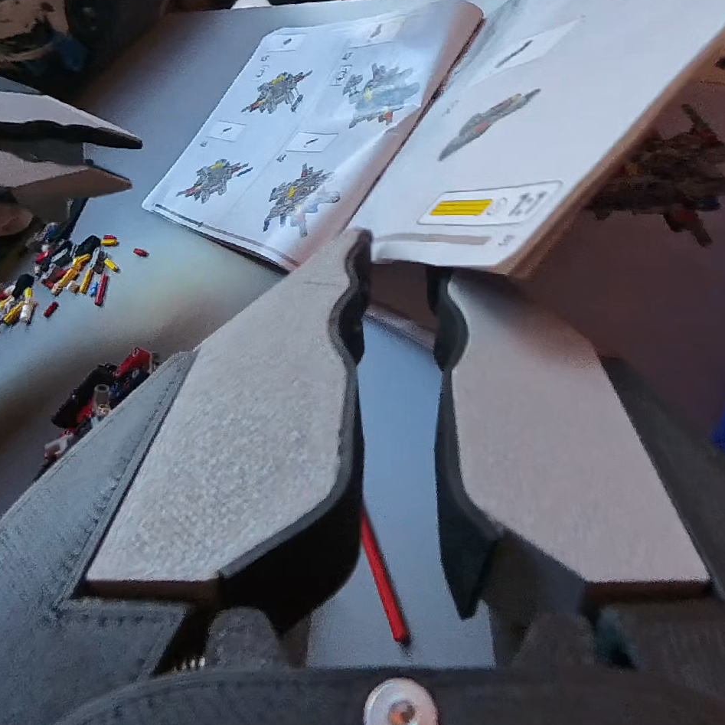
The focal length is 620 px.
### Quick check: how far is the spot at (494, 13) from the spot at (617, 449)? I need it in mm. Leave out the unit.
330

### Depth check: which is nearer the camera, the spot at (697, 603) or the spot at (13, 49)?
spot at (697, 603)

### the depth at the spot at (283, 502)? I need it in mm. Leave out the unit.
75

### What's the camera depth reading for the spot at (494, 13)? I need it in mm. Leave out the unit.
329

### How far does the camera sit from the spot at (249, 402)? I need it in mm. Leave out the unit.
89

